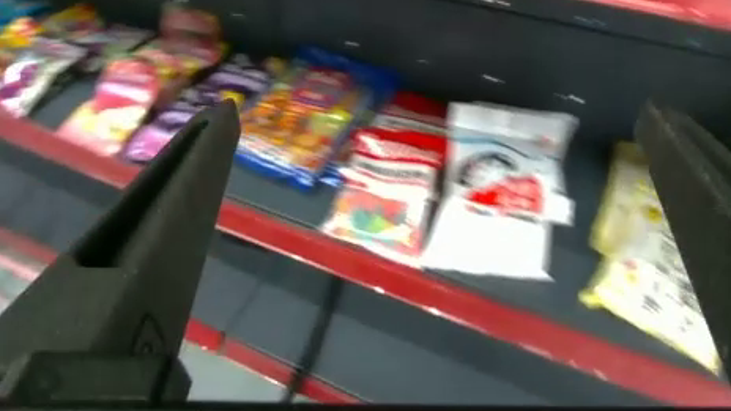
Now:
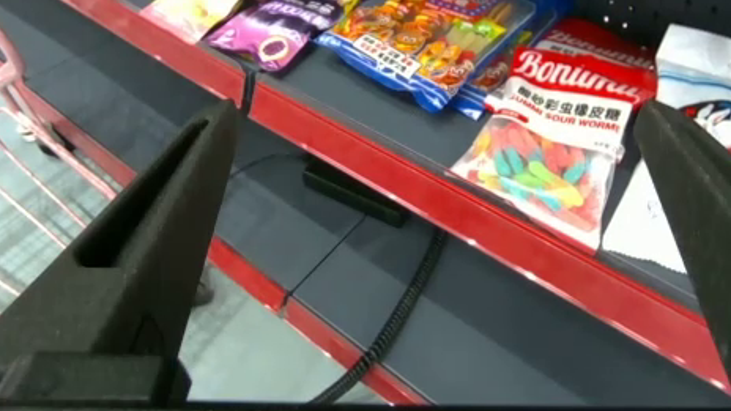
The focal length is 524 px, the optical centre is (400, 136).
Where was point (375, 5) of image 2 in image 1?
[253, 107]
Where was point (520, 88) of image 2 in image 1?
[360, 163]
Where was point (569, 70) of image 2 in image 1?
[392, 144]
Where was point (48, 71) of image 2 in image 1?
out of view
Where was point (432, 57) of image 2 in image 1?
[300, 147]
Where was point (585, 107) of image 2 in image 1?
[402, 171]
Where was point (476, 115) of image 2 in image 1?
[337, 184]
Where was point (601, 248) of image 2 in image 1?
[421, 266]
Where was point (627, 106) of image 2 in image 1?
[430, 167]
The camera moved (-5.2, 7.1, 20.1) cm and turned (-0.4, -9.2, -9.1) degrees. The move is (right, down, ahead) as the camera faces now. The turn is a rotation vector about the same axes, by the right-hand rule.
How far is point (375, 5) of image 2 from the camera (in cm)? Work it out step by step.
In image 1: (253, 107)
Lens distortion: small
With the camera's turn undone = (253, 107) rotated by (0.4, 9.2, 9.1) degrees = (347, 89)
Parallax in y = 89 - 5 = 84 px
Pixels from centre = 89 - 136 = -47 px
Depth = (focal length * move down - pixels from centre * move ahead) / parallax = (524 * 7.1 - (-47) * 20.1) / 84 = (3720.4 - (-944.7)) / 84 = 4665.1 / 84 = 55.5 cm
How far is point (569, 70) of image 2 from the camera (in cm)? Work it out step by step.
In image 1: (392, 144)
Lens distortion: small
With the camera's turn undone = (392, 144) rotated by (0.4, 9.2, 9.1) degrees = (475, 146)
Parallax in x = 475 - 569 = -94 px
Pixels from centre = 475 - 400 = 75 px
Depth = (focal length * move right - pixels from centre * move ahead) / parallax = (524 * (-5.2) - 75 * 20.1) / (-94) = (-2724.8 - 1507.5) / (-94) = -4232.3 / (-94) = 45.0 cm
